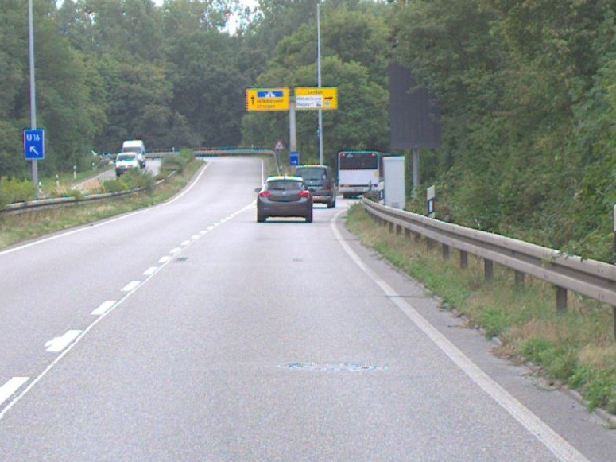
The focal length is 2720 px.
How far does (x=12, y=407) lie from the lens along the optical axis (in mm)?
17606

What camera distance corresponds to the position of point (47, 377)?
20000 millimetres

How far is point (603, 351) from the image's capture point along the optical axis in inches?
828

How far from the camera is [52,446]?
15.3 metres

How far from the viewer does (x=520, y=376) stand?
20762mm

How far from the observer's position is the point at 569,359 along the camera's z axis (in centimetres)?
2035

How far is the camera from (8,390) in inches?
752

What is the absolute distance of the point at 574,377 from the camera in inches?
773

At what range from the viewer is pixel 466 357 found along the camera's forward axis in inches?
898
